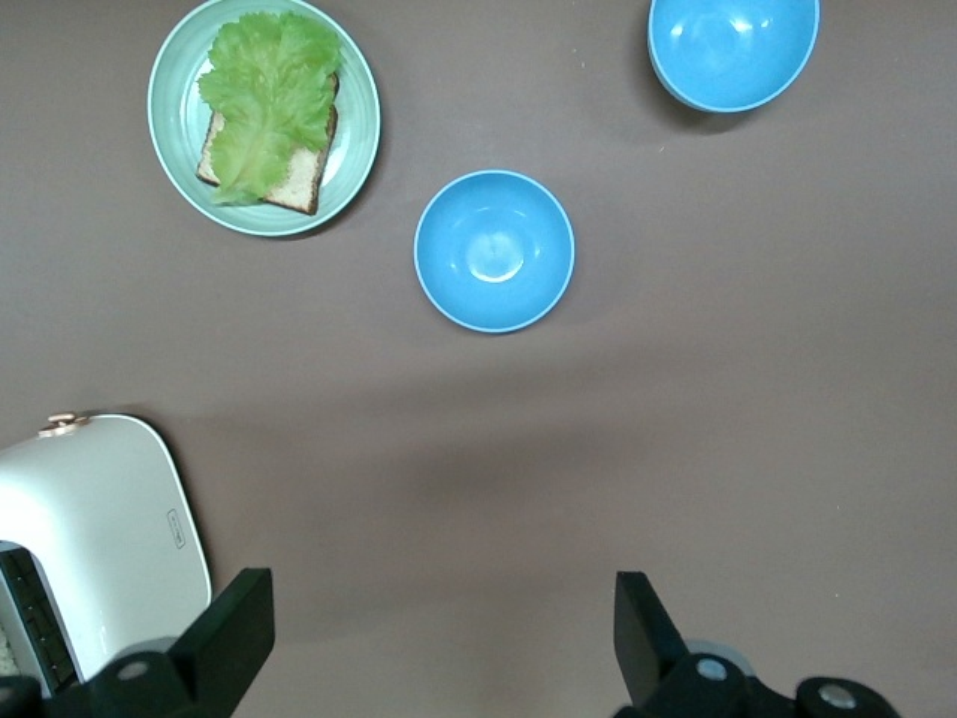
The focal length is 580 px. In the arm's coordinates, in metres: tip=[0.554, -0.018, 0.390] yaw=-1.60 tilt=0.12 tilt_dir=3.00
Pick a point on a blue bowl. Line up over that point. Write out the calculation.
Blue bowl: at (494, 235)
Spot straight below the gripper: (478, 344)
Gap right in the image ≈ 0.016 m
Gap up in the image ≈ 0.101 m
Image right, in the arm's axes = (cos(yaw), sin(yaw)) = (cos(-1.60), sin(-1.60)) = (-0.029, -1.000)
Image up, in the arm's axes = (-sin(yaw), cos(yaw)) = (1.000, -0.029)
Move = gap right × image right + gap up × image up = 0.016 × (-0.029, -1.000) + 0.101 × (1.000, -0.029) = (0.101, -0.019) m
New position = tip + move = (0.554, -0.018) + (0.101, -0.019) = (0.655, -0.037) m
Distance to move = √(0.101² + (-0.019)²) = 0.103 m
Already lined up (within 0.02 m)? 0.103 ≥ 0.02, so no
